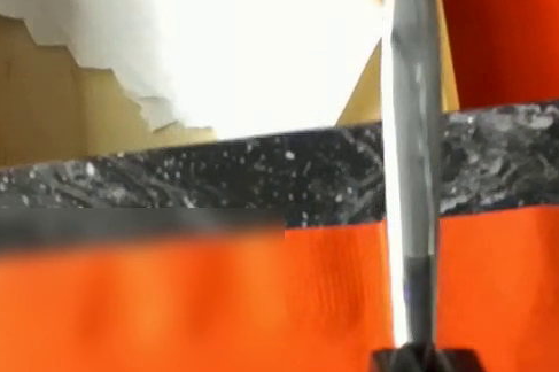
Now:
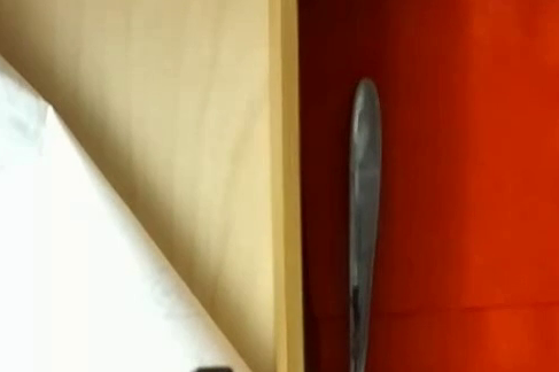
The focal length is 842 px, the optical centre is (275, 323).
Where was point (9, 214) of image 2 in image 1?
out of view
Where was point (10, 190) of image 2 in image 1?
out of view
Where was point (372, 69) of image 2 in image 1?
out of view
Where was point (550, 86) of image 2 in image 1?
out of view
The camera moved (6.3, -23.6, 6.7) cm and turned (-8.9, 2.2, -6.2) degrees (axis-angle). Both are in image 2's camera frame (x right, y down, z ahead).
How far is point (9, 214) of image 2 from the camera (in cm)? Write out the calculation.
In image 1: out of view, so can't triangulate
Estimated depth ~ 31.0 cm
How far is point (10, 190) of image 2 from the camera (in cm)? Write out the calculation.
In image 1: out of view, so can't triangulate
Estimated depth ~ 30.8 cm
